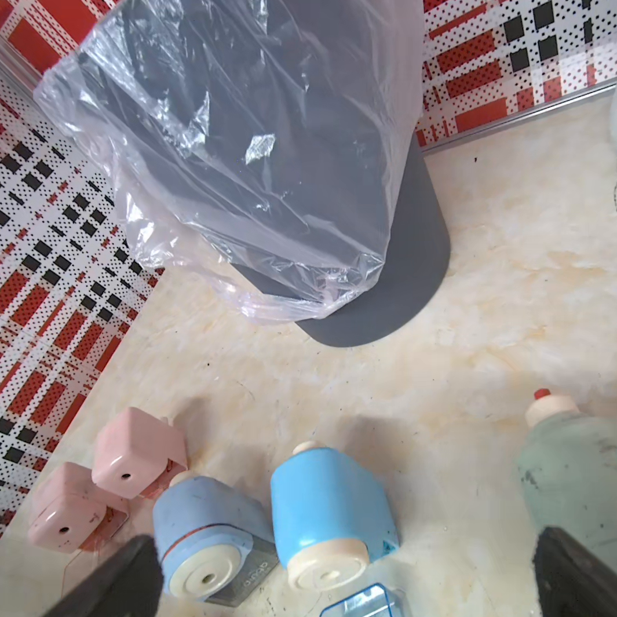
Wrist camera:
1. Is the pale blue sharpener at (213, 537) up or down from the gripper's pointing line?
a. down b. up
a. down
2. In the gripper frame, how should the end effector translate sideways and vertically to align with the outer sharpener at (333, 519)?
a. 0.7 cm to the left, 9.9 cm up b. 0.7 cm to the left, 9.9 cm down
b. 0.7 cm to the left, 9.9 cm down
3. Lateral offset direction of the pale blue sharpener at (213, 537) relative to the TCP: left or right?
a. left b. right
a. left
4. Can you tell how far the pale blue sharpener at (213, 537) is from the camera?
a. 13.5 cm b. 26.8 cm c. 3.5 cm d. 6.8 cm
b. 26.8 cm
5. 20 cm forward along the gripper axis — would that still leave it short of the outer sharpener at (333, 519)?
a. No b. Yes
a. No
